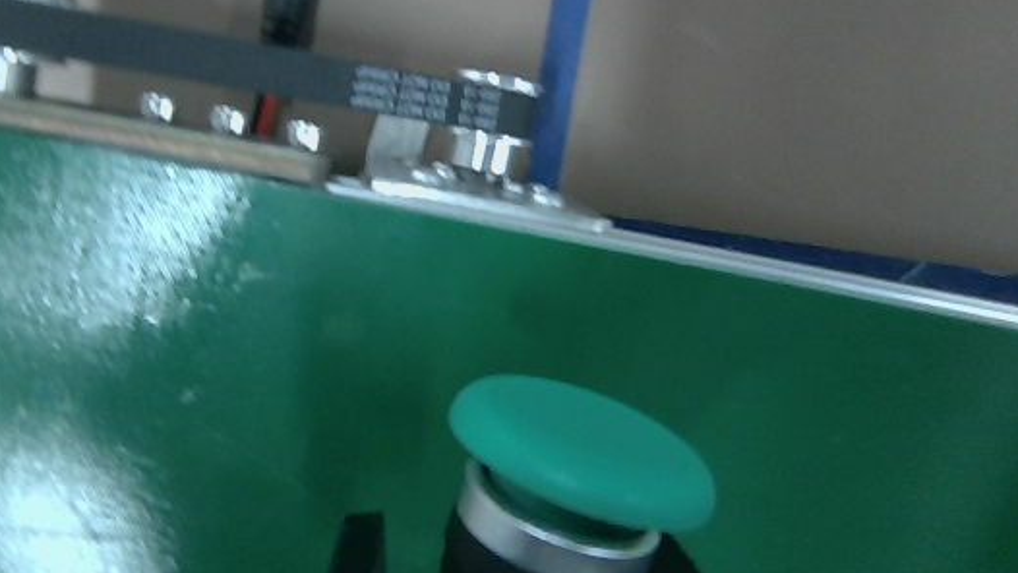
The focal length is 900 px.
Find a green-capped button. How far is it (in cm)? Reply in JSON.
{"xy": [558, 440], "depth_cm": 13.3}
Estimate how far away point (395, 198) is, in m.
0.171
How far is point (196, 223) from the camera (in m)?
0.168
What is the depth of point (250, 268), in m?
0.170
